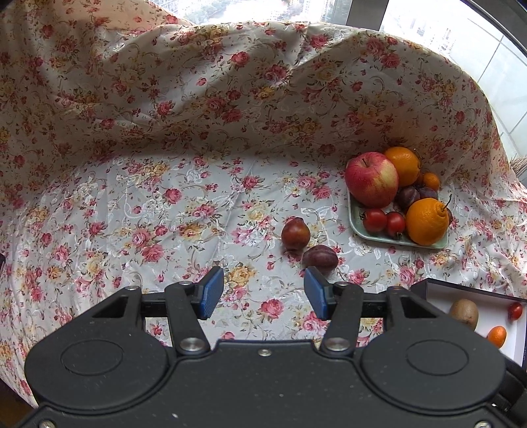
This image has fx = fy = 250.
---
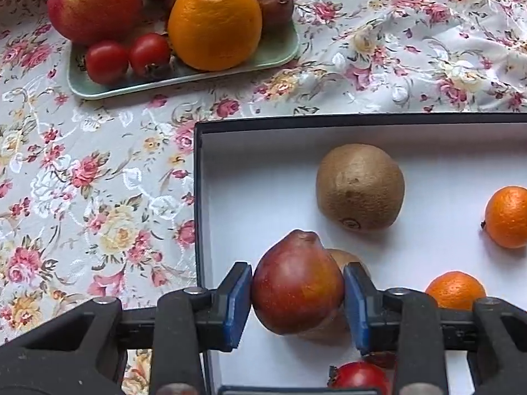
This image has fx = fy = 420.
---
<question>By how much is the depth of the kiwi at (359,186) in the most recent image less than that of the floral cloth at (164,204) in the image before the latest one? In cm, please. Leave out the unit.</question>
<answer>9.6</answer>
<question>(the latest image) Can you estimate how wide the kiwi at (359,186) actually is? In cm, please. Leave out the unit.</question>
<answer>5.2</answer>
